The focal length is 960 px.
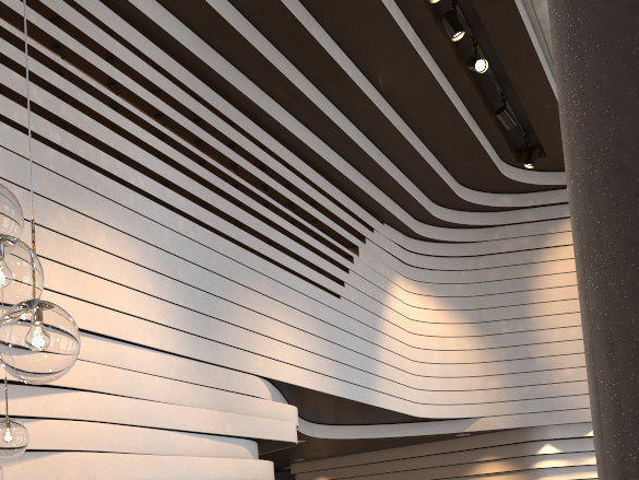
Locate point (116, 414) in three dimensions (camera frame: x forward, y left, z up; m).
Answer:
(5.76, 1.24, -1.06)

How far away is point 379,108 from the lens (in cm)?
974

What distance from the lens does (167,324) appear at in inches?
259

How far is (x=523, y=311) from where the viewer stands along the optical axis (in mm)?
12868

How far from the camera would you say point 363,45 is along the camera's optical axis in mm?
8899

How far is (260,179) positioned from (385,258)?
343 cm

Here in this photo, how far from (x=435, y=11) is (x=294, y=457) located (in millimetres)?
8201

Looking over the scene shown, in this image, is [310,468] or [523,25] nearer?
[523,25]

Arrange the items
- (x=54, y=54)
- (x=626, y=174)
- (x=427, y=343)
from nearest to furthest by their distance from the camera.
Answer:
(x=626, y=174) → (x=54, y=54) → (x=427, y=343)

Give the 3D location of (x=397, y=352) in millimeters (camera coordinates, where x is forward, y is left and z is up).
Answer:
(11588, -936, -1346)

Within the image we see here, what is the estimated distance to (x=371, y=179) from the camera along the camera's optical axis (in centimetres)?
1110

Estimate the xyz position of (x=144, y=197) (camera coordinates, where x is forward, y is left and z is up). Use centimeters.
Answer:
(662, 118, 28)

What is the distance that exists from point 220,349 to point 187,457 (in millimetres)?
1171

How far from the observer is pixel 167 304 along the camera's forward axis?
6627mm

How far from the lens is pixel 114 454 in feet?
18.4

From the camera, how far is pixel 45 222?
5.51 m

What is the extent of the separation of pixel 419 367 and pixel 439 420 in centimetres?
90

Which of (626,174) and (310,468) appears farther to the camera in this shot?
(310,468)

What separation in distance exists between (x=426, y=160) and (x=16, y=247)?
959 cm

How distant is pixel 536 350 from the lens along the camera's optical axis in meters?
12.7

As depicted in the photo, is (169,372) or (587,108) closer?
(587,108)

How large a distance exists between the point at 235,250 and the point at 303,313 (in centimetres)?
138

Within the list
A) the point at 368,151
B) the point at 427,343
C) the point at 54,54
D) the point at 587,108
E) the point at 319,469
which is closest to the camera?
the point at 587,108
